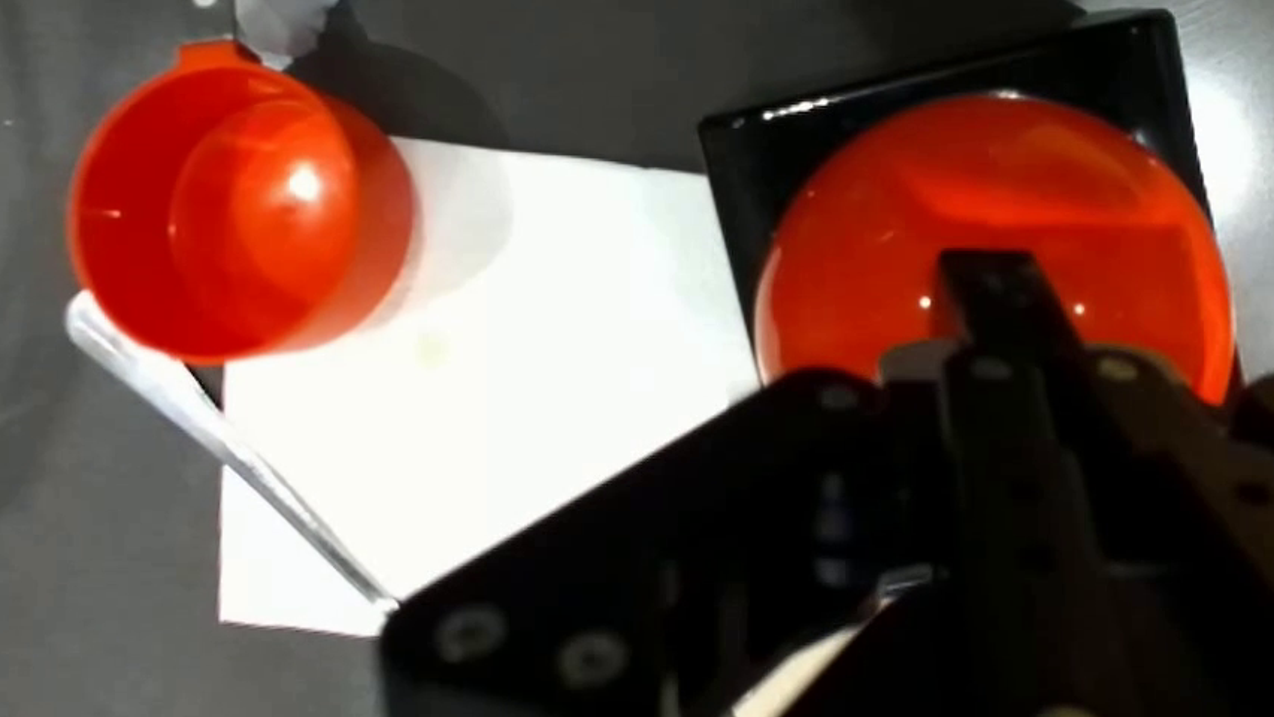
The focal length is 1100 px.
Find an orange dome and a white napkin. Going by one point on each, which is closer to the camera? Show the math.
Orange dome: pixel (980, 172), depth ≈ 19.3 cm
White napkin: pixel (548, 351), depth ≈ 30.5 cm
Compare the depths: 19.3 < 30.5
Closer to the camera: orange dome
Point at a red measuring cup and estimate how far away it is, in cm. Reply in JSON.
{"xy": [242, 187], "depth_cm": 30.1}
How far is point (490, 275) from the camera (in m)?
0.302
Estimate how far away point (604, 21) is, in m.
0.290
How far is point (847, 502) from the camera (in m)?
0.119
